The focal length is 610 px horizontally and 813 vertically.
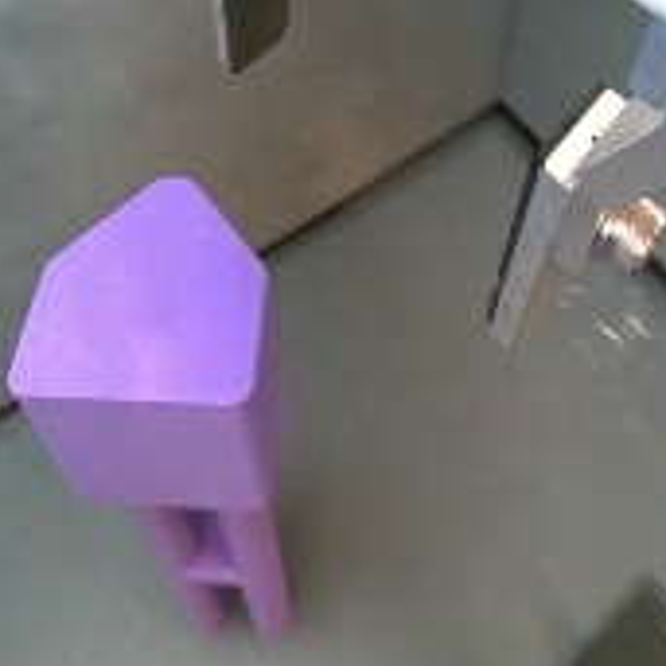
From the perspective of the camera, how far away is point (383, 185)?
0.36m

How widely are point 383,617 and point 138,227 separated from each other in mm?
163

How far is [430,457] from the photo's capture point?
281mm

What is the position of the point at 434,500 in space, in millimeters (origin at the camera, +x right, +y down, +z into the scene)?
(45, 55, 272)

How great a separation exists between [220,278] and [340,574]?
0.15 metres

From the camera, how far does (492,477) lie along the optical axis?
276 millimetres

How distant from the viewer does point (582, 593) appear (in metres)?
0.25

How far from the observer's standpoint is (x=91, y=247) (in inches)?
5.63

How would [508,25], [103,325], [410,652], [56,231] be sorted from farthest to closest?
[508,25] → [56,231] → [410,652] → [103,325]

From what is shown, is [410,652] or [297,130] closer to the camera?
[410,652]

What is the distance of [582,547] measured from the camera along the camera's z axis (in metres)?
0.26

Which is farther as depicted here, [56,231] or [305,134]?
[305,134]

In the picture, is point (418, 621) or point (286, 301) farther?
point (286, 301)

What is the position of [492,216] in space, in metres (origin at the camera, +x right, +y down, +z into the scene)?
(0.091, -0.050, 0.346)

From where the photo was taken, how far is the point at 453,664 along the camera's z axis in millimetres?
243

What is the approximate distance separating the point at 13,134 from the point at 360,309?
0.18 metres

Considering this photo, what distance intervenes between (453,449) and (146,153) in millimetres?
185

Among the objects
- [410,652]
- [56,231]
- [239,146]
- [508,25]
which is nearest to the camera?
[410,652]

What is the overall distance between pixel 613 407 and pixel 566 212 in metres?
0.20

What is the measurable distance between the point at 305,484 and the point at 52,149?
169 mm

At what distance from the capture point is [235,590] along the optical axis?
0.846 feet

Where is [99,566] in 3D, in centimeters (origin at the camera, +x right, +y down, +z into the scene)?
(-10.0, 7.5, 26.4)

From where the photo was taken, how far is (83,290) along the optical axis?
0.14m
